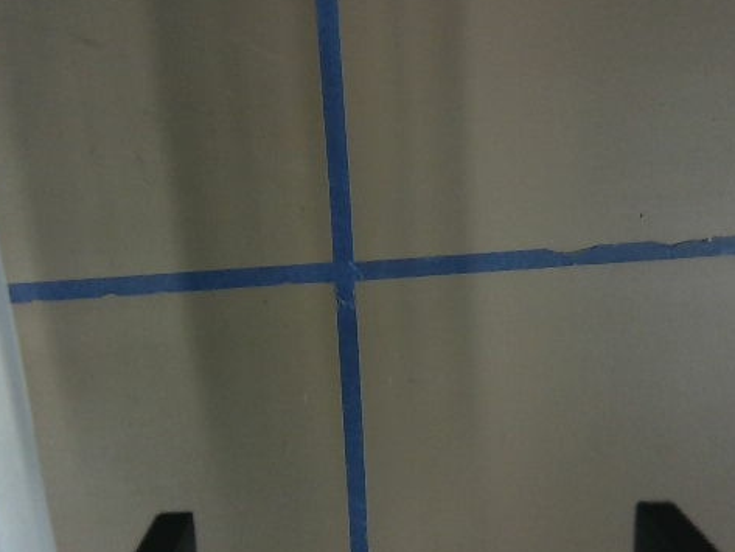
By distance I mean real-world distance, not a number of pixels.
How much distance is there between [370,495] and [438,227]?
0.15 metres

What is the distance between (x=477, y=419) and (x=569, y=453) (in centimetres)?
5.5

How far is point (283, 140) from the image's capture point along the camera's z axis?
0.34 m

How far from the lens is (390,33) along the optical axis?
327mm

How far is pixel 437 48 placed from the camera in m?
0.33

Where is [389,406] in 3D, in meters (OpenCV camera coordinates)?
(0.011, 0.068, 0.376)

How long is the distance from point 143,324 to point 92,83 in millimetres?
116

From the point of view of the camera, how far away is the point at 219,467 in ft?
1.24

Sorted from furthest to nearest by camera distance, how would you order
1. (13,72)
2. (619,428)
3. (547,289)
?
(619,428) > (547,289) > (13,72)

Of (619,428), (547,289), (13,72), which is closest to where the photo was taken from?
(13,72)

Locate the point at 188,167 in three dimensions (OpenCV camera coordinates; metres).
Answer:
(-0.084, -0.051, 0.337)

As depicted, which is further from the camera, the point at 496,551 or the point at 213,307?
the point at 496,551

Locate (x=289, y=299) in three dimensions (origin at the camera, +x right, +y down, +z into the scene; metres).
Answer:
(-0.038, 0.012, 0.357)

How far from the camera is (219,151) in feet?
1.10

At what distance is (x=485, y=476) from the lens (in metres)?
0.39

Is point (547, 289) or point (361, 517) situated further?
point (361, 517)

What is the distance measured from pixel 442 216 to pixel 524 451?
136mm

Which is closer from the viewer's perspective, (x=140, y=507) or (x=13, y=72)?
(x=13, y=72)

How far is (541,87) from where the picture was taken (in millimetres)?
338

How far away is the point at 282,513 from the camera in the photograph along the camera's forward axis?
38.9 centimetres

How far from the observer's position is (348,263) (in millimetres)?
354

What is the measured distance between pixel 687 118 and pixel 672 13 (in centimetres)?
5.0

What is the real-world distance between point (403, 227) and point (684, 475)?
0.689 ft
